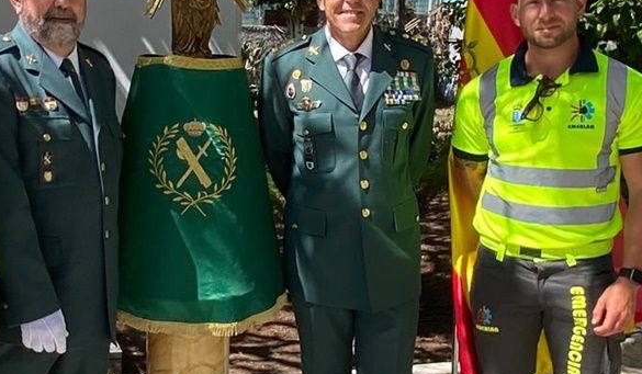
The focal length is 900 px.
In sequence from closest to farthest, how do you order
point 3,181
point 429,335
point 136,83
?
point 3,181
point 136,83
point 429,335

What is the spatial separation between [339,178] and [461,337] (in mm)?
947

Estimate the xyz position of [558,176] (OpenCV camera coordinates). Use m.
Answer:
(0.74, -0.03, 2.89)

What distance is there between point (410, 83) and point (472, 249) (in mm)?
740

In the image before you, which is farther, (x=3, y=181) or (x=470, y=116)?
(x=470, y=116)

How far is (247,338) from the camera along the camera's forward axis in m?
5.82

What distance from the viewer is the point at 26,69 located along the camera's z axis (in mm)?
2551

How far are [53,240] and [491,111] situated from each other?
148cm

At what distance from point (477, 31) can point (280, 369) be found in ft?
8.08

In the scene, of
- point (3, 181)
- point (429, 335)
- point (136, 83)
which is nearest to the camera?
point (3, 181)

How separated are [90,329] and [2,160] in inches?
22.7

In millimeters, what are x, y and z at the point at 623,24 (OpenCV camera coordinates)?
(1741, -940, 5365)

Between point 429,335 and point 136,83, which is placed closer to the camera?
point 136,83

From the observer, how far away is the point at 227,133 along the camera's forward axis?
287cm

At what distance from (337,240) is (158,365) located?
0.74m

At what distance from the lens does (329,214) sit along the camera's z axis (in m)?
3.00

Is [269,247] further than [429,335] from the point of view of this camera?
No

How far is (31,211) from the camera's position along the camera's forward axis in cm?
251

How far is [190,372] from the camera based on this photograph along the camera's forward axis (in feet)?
9.92

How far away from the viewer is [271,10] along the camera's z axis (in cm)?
1968

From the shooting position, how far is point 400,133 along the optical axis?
303cm

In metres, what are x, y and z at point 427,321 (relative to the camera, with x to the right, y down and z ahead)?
(0.70, 0.90, 6.11)

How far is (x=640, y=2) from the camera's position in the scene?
5.26 meters
